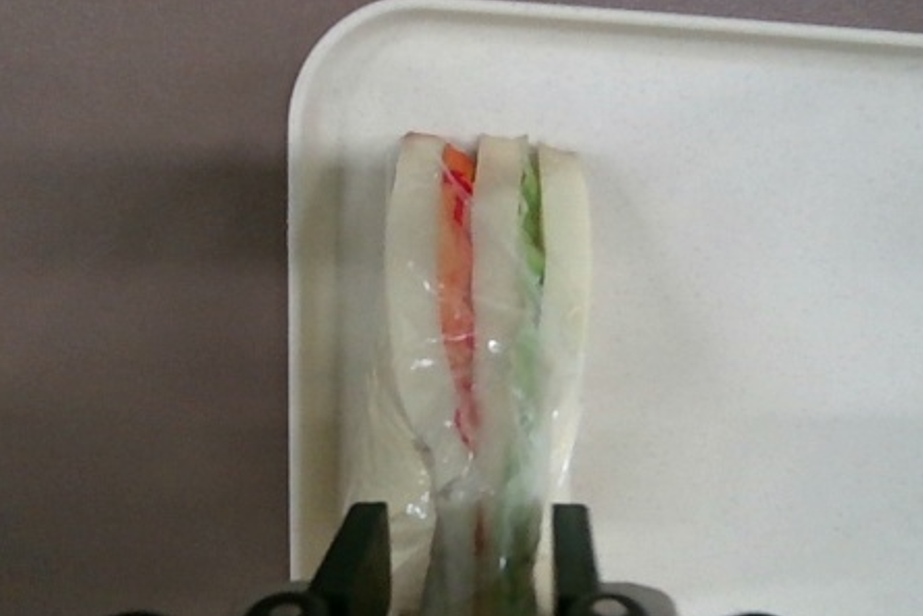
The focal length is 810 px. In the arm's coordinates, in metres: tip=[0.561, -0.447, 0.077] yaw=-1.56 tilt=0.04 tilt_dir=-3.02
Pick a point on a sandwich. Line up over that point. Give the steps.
Sandwich: at (484, 337)
Where the gripper would land: (472, 544)
Gap right in the picture ≈ 0.002 m
Gap up in the picture ≈ 0.042 m
Picture right, in the arm's axes = (cos(yaw), sin(yaw)) = (cos(-1.56), sin(-1.56)) = (0.011, -1.000)
Picture up, in the arm's axes = (-sin(yaw), cos(yaw)) = (1.000, 0.011)
Move = gap right × picture right + gap up × picture up = 0.002 × (0.011, -1.000) + 0.042 × (1.000, 0.011) = (0.042, -0.002) m
Goal = tip + move = (0.561, -0.447) + (0.042, -0.002) = (0.603, -0.449) m
Distance to move = √(0.042² + (-0.002)²) = 0.042 m
Lined up before moving (within 0.02 m)? 0.042 ≥ 0.02, so no
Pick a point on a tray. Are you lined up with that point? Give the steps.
Tray: at (901, 401)
Where the gripper would land: (472, 544)
Gap right in the picture ≈ 0.121 m
Gap up in the picture ≈ 0.003 m
Picture right, in the arm's axes = (cos(yaw), sin(yaw)) = (cos(-1.56), sin(-1.56)) = (0.011, -1.000)
Picture up, in the arm's axes = (-sin(yaw), cos(yaw)) = (1.000, 0.011)
Move = gap right × picture right + gap up × picture up = 0.121 × (0.011, -1.000) + 0.003 × (1.000, 0.011) = (0.004, -0.121) m
Goal = tip + move = (0.561, -0.447) + (0.004, -0.121) = (0.565, -0.568) m
Distance to move = √(0.004² + (-0.121)²) = 0.121 m
Lined up (within 0.02 m)? 0.121 ≥ 0.02, so no
